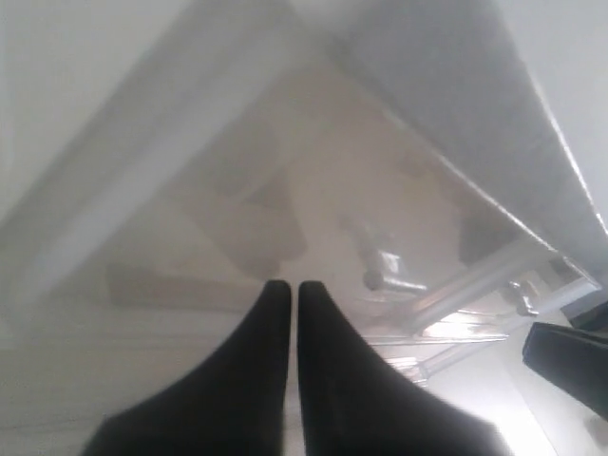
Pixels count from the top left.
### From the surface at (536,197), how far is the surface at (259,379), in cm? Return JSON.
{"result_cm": 9.4}

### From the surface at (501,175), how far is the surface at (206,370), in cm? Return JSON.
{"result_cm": 7.5}

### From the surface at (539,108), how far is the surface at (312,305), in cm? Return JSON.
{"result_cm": 5.8}

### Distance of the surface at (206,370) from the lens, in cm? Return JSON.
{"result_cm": 7.3}

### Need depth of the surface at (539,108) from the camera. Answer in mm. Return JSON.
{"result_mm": 85}

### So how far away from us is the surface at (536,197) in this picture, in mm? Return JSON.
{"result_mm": 127}

